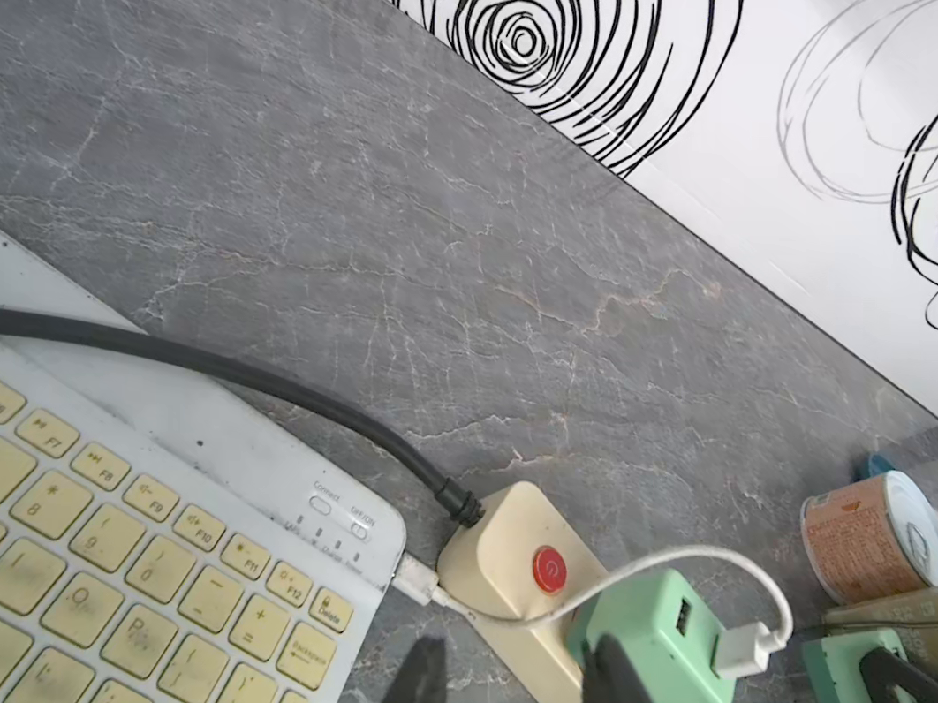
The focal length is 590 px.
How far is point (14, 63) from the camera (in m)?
0.222
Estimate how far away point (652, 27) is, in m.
0.451
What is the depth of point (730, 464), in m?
0.401
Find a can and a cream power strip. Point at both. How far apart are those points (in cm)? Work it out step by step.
Can: pixel (868, 527), depth: about 38.2 cm
Cream power strip: pixel (515, 564), depth: about 22.6 cm
Difference in the image plane: about 23.1 cm
Depth difference = 38.2 - 22.6 = 15.6 cm
Total distance = sqrt(difference in the image plane^2 + depth difference^2) = sqrt(23.1^2 + 15.6^2) = 27.9 cm
